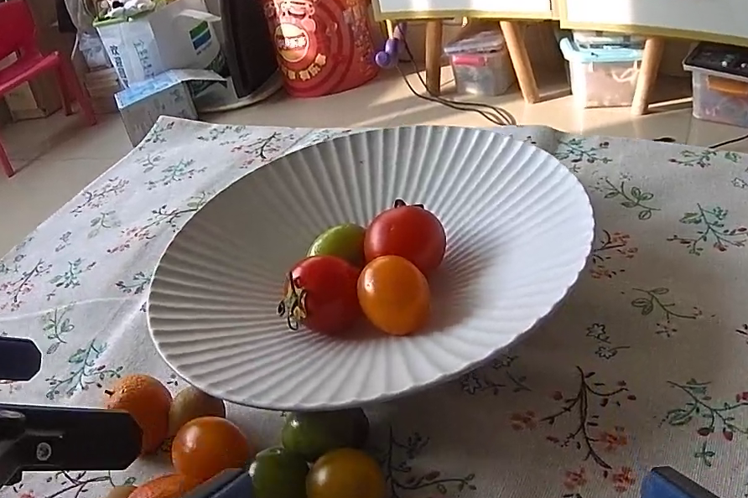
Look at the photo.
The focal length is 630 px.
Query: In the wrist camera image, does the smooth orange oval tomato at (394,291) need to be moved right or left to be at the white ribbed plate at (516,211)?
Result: right
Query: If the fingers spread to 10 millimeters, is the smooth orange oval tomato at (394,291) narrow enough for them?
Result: no
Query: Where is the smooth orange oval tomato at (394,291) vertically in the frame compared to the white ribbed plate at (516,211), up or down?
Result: down
